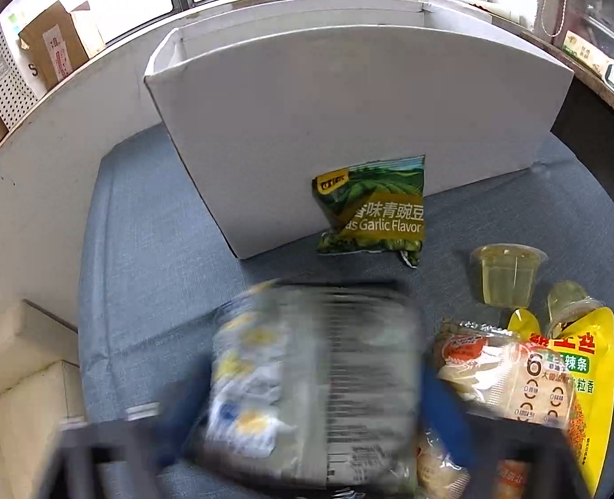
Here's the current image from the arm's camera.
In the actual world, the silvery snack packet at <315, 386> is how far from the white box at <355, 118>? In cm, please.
11.1 centimeters
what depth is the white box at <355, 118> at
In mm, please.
111 millimeters
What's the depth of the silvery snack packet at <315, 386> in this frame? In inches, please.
3.5 inches
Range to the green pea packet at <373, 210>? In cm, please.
13.6 centimeters
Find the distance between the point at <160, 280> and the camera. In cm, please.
16.4 centimeters
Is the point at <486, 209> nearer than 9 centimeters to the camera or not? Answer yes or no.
No
